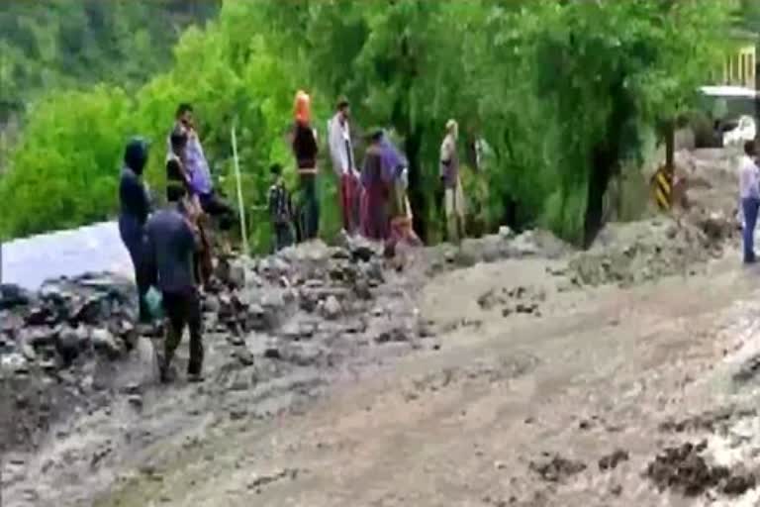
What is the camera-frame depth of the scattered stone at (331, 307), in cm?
1671.9
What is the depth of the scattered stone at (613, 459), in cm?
1043.8
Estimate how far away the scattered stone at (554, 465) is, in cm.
1044.5
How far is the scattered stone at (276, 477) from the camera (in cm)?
1100.0
